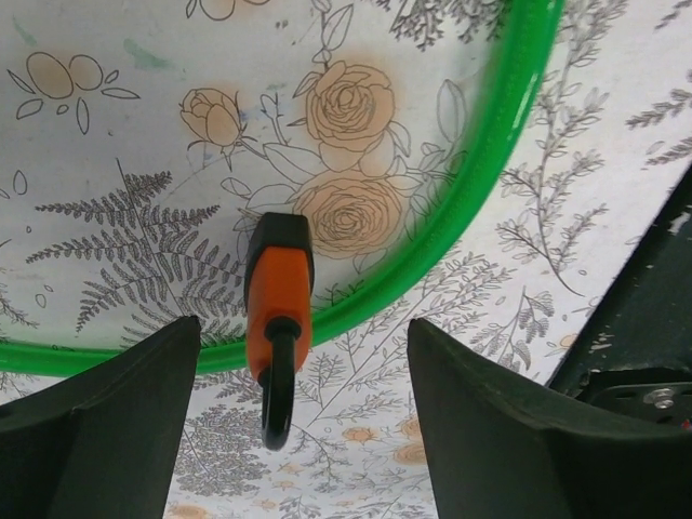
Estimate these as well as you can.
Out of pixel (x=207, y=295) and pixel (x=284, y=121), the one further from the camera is pixel (x=207, y=295).
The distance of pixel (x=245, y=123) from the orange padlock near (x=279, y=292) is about 2.0 inches.
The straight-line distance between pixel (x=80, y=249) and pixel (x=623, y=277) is 8.6 inches.
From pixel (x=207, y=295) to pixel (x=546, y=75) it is 5.5 inches.
